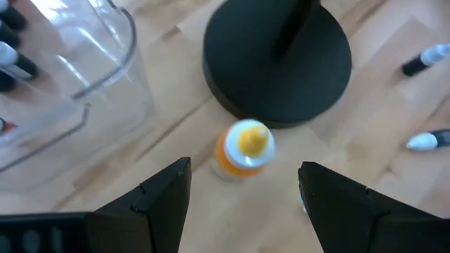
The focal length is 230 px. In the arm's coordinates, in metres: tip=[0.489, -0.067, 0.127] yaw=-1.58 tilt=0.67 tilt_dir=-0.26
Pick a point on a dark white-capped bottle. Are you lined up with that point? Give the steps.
Dark white-capped bottle: at (17, 66)
Spot straight below the gripper: (237, 173)
Error right in the picture ≈ -0.174 m
Error up in the picture ≈ 0.095 m
Picture right, in the arm's axes = (cos(yaw), sin(yaw)) = (cos(-1.58), sin(-1.58)) = (-0.009, -1.000)
Picture up, in the arm's axes = (-sin(yaw), cos(yaw)) = (1.000, -0.009)
Move = error right * picture right + error up * picture up = -0.174 * (-0.009, -1.000) + 0.095 * (1.000, -0.009) = (0.097, 0.173) m
Target = tip + move = (0.489, -0.067) + (0.097, 0.173) = (0.586, 0.106) m
Length of the move = sqrt(0.097^2 + 0.173^2) = 0.198 m
Lined up (within 0.02 m)? 0.198 >= 0.02, so no
